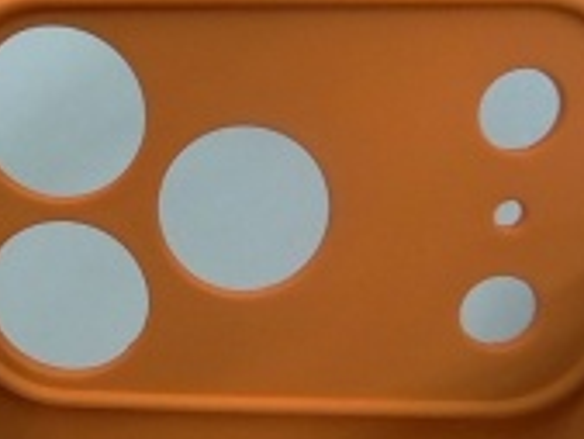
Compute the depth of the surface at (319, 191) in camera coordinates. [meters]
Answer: 0.251 m
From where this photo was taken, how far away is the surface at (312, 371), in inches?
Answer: 3.4 in
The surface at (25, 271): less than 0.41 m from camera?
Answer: yep
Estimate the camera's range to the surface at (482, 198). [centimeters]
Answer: 8.2 cm
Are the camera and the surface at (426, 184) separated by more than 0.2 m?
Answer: nope
